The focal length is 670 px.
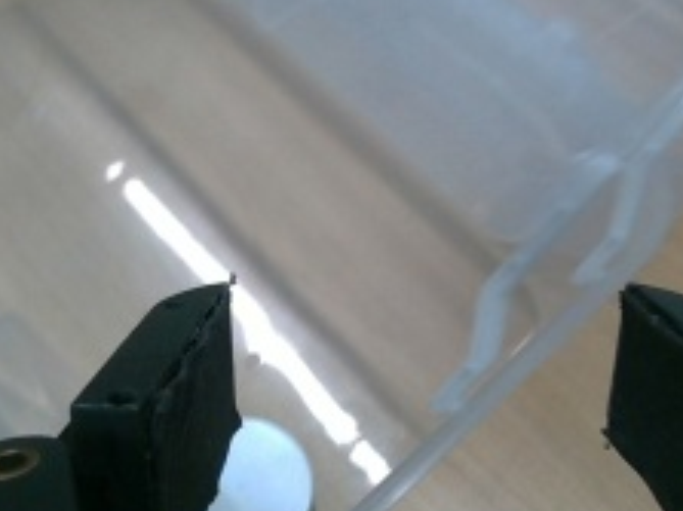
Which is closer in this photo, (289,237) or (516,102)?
(289,237)

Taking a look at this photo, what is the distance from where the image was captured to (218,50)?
338 mm

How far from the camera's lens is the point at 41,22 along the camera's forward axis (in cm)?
34.4

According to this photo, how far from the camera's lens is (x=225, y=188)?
0.300m

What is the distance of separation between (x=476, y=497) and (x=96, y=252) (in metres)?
0.182

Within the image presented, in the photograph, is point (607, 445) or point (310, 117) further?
point (310, 117)

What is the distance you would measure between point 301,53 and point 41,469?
0.985 feet

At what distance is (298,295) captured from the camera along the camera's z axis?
27.6 centimetres

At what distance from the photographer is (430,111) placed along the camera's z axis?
0.324 metres

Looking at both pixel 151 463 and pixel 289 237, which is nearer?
pixel 151 463

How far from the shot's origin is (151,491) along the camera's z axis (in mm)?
70

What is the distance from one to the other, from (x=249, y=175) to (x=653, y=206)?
17.7cm

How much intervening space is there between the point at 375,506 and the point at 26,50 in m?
0.272

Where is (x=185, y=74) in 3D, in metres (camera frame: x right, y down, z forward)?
(-0.075, -0.088, 0.331)

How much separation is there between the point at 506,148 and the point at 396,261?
0.271 ft

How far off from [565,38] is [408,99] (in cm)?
9.6

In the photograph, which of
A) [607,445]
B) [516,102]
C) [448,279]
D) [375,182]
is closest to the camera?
[607,445]

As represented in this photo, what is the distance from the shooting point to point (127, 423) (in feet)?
0.223

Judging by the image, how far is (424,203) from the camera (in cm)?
29.9

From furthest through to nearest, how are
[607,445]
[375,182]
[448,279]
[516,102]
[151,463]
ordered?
1. [516,102]
2. [375,182]
3. [448,279]
4. [607,445]
5. [151,463]

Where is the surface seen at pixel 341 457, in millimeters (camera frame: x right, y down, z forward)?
(0, 75, 245)

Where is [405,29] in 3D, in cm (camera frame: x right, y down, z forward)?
(3.4, -11.7, 34.9)

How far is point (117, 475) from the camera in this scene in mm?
69
